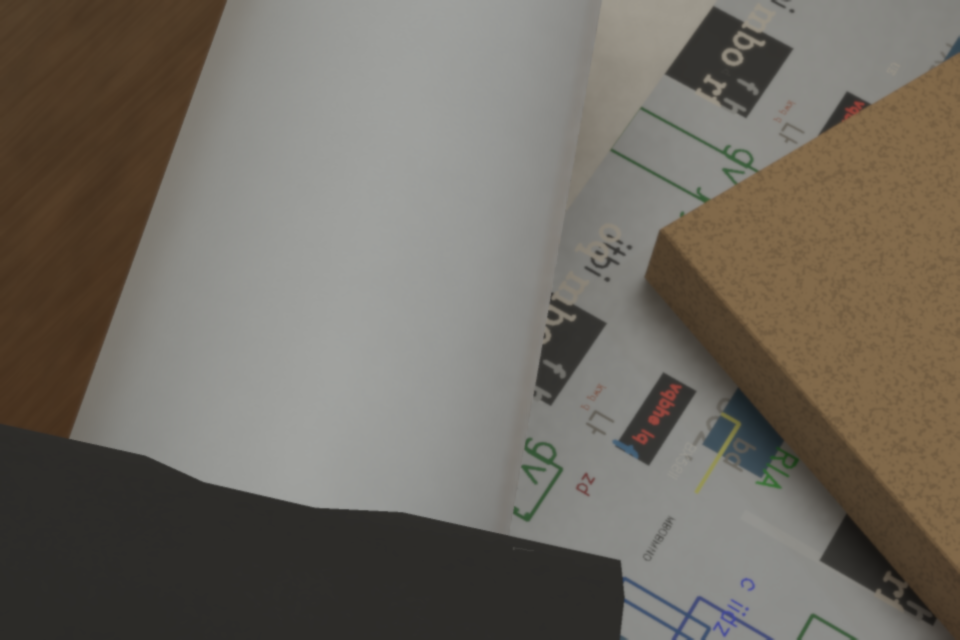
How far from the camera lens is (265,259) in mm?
320

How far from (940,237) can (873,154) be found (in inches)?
1.65

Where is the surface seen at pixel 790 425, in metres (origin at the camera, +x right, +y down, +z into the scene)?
(0.112, 0.038, 0.841)

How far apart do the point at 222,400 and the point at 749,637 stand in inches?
21.00

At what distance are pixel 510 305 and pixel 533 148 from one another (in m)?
0.034

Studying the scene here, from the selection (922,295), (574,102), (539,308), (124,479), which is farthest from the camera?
(922,295)

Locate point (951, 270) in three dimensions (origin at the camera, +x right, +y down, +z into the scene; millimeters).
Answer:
(173, -18, 855)

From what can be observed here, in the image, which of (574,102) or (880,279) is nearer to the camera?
(574,102)

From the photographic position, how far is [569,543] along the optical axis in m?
0.821

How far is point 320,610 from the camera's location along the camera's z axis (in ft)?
0.880

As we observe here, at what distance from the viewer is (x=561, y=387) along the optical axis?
0.853 m

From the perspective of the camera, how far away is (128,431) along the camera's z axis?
303 mm

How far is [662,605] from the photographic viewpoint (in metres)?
0.813

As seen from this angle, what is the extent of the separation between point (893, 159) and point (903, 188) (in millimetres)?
13

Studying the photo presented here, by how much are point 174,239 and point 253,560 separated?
0.244ft

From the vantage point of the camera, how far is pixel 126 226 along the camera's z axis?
1265 millimetres

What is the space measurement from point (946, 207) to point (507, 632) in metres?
0.627

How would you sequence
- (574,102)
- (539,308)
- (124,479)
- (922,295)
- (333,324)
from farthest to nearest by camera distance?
(922,295) → (574,102) → (539,308) → (333,324) → (124,479)

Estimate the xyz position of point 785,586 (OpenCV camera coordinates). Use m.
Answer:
(0.108, 0.094, 0.821)

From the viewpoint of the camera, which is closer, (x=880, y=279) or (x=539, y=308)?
(x=539, y=308)

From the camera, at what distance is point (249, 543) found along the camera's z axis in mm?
276

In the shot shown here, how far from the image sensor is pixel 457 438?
31.4 centimetres
